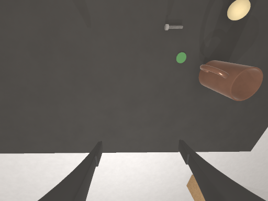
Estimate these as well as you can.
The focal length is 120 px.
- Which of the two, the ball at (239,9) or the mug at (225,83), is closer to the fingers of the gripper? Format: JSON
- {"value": "mug"}
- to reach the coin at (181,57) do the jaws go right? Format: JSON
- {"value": true}
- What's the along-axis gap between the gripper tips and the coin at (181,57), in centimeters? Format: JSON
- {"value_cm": 17.7}
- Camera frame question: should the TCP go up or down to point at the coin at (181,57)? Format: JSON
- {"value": "up"}
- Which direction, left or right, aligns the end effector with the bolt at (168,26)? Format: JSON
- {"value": "right"}
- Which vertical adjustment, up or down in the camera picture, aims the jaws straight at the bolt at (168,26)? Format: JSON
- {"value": "up"}
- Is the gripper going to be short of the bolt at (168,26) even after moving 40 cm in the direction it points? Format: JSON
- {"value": false}
